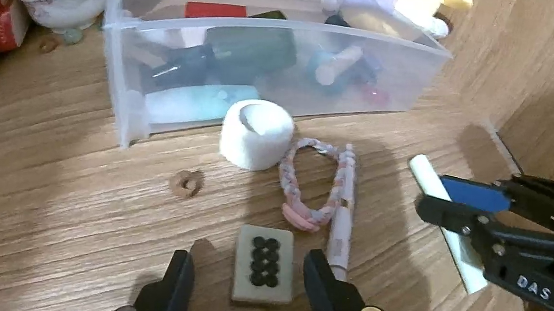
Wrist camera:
* **object width the white tape roll near [256, 136]:** 1.5 inches
* **the white tape roll near [256, 136] depth (from camera):** 6.0 inches
